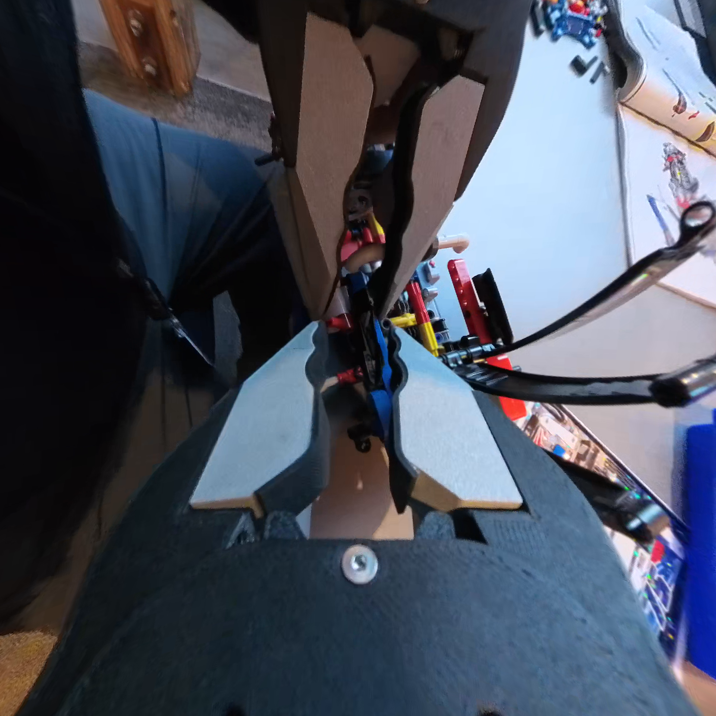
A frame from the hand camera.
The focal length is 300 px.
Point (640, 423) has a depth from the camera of 26.5 centimetres.
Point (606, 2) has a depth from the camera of 41.4 centimetres.
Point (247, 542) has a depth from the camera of 6.1 centimetres.
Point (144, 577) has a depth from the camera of 5.1 centimetres.
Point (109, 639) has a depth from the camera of 4.4 centimetres.
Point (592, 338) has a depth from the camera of 27.2 centimetres.
